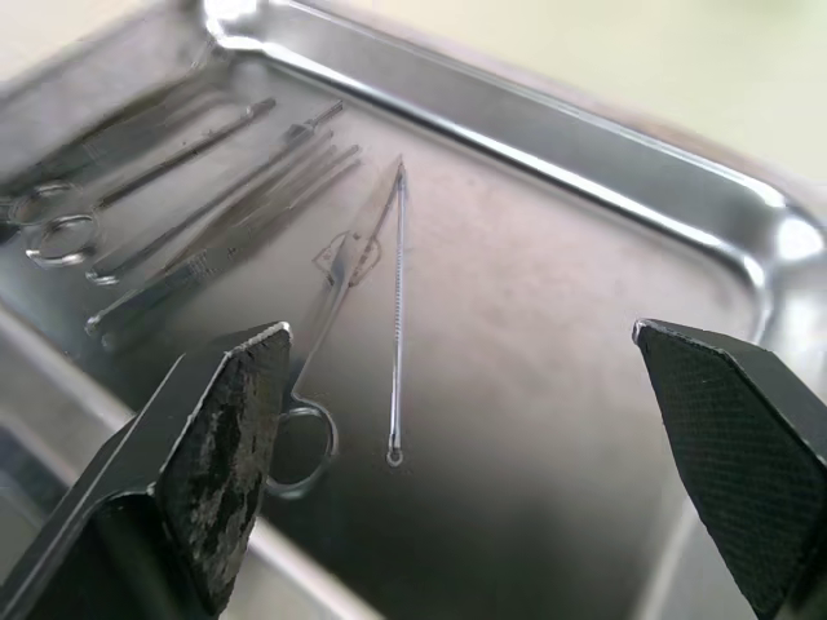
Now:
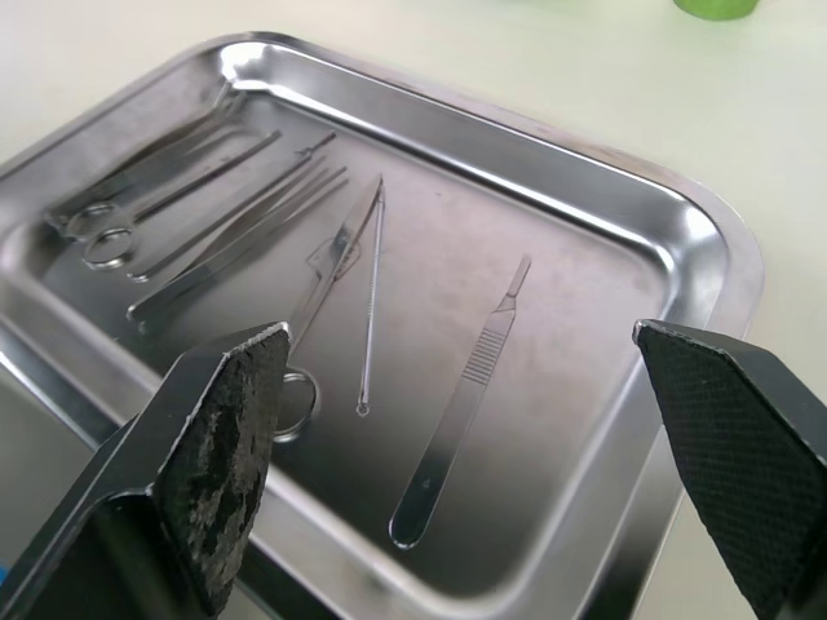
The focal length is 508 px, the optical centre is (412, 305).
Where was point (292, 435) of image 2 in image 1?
[304, 490]
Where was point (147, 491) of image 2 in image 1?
on the gripper
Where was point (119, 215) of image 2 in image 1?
[77, 197]
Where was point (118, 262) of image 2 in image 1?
[76, 258]
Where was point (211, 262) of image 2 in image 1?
[196, 260]
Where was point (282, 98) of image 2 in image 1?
[278, 61]
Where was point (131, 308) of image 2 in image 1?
[92, 319]
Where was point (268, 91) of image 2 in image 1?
[261, 51]
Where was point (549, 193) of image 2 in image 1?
[607, 184]
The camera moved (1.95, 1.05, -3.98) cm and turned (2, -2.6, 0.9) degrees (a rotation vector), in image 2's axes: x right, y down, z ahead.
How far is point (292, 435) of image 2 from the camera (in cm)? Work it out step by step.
Match in image 1: (304, 490)
Lens distortion: small
Without the rotation = (304, 490) rotated by (-2, 2.6, -0.9) degrees = (330, 510)
Parallax in y = 510 - 435 = 75 px
Pixels from centre = 510 - 305 = 205 px
Depth = (focal length * move down - pixels from centre * move ahead) / parallax = (508 * 1.05 - 205 * (-3.98)) / 75 = (533.4 - (-815.9)) / 75 = 1349.3 / 75 = 18.0 cm
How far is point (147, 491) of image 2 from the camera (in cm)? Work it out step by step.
Match in image 1: it moves with the camera, so can't triangulate
Estimated depth: about 5.4 cm
